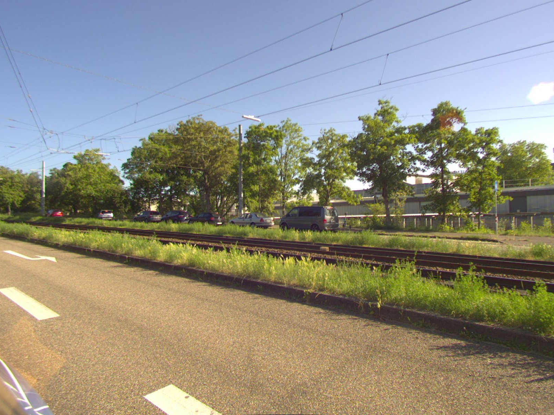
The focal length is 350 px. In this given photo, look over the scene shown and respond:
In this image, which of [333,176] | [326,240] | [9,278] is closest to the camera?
[9,278]

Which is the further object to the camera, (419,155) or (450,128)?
(450,128)

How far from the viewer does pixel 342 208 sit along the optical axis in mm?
63540

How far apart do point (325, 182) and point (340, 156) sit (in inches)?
183

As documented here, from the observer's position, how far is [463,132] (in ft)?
89.1

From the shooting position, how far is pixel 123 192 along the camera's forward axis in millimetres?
65153

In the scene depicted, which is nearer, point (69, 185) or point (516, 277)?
point (516, 277)

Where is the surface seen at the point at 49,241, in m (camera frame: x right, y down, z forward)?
(-9.63, 1.43, 14.94)

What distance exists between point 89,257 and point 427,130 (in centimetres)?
2526

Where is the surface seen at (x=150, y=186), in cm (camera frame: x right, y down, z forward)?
(-2143, -352, 5938)

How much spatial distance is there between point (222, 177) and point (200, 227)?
30.2 metres

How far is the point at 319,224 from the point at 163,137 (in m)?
34.3

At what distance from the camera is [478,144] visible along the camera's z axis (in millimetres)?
23982

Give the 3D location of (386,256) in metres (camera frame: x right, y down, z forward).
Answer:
(3.80, 1.64, 11.79)

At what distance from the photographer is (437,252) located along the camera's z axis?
38.1 ft

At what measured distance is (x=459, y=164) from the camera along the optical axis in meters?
27.7

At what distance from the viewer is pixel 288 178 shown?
40.6 meters

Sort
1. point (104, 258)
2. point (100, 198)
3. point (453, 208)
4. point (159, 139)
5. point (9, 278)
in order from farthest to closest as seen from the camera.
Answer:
point (100, 198) > point (159, 139) > point (453, 208) > point (104, 258) > point (9, 278)

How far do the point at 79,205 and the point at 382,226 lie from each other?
70.2 meters

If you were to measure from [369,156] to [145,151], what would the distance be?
107 ft

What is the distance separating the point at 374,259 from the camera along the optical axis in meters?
10.6

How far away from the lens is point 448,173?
2737cm

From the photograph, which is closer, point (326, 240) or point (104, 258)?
point (104, 258)
